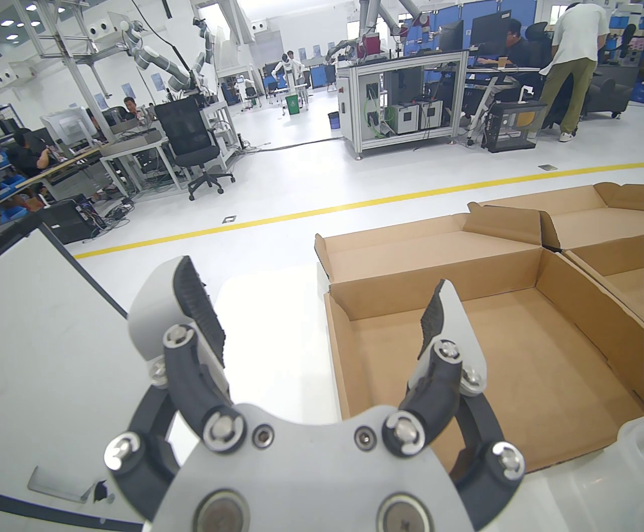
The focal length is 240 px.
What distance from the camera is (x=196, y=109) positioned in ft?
9.145

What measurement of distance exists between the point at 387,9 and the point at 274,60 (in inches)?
147.02

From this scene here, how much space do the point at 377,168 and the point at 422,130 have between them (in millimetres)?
869

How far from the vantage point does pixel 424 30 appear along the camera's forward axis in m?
2.655

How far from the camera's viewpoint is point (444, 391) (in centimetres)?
6.8

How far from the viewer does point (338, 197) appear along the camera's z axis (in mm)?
2336

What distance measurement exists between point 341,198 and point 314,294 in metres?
2.043

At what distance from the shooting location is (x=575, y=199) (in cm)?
49.8

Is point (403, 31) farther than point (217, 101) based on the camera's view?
No

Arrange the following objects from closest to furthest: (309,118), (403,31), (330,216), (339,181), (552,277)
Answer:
(552,277), (330,216), (339,181), (403,31), (309,118)

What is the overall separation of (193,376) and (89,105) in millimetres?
5360

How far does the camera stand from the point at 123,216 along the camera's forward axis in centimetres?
306.9

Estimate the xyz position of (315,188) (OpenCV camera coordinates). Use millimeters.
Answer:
(22, -876, 2595)

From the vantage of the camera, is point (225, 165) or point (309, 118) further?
point (309, 118)

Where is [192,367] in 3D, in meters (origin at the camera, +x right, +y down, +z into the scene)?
(-0.037, 0.030, 0.072)

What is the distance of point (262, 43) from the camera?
5.327 metres

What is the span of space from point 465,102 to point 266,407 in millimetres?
3903

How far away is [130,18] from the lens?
294.3cm

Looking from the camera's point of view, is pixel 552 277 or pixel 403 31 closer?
pixel 552 277

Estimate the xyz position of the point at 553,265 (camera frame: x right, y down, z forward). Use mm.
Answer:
(331, -5, 313)

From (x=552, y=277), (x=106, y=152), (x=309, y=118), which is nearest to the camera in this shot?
(x=552, y=277)

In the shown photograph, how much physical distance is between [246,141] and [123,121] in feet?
6.290

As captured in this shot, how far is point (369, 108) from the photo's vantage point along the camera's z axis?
9.098 feet
